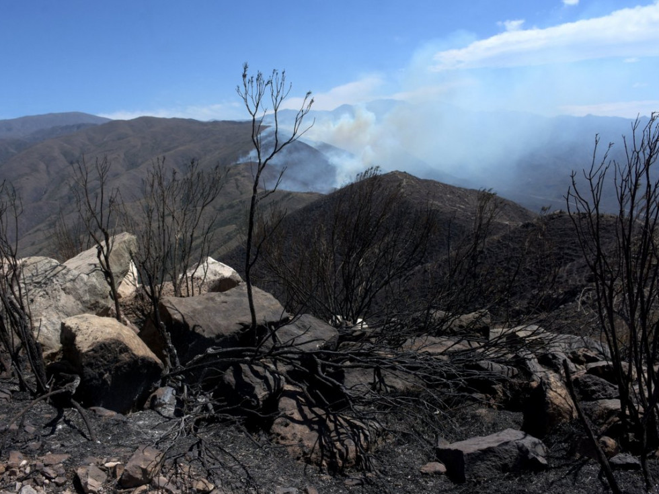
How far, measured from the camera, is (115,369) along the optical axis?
4494mm

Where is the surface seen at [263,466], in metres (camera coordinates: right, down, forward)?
(-0.49, 1.65, 4.03)

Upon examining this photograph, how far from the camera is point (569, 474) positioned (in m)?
3.70

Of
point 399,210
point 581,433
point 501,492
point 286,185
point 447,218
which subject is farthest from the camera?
point 286,185

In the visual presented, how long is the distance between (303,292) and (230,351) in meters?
2.09

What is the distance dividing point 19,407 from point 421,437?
3.20 meters

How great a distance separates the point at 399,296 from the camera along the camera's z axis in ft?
23.3

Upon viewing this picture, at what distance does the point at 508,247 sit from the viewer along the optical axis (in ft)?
52.9

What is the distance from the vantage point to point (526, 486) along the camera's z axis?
3.67 metres

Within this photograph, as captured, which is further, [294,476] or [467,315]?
[467,315]

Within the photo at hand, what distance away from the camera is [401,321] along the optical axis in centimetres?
659

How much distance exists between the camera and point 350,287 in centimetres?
734

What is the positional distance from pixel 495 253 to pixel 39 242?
71.1 meters

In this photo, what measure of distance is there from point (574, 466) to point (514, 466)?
1.34 ft

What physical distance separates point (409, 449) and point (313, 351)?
1.17 m

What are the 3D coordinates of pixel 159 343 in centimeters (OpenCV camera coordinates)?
(-180, 103, 569)

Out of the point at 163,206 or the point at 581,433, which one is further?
the point at 163,206

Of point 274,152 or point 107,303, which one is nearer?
point 274,152

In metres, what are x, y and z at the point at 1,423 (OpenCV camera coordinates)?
(-2.36, 1.27, 3.83)

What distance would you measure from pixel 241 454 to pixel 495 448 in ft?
6.31

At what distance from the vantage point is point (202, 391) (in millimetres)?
4778

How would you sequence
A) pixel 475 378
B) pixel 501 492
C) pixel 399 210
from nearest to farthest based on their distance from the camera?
pixel 501 492, pixel 475 378, pixel 399 210

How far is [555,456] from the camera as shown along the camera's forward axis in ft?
13.3
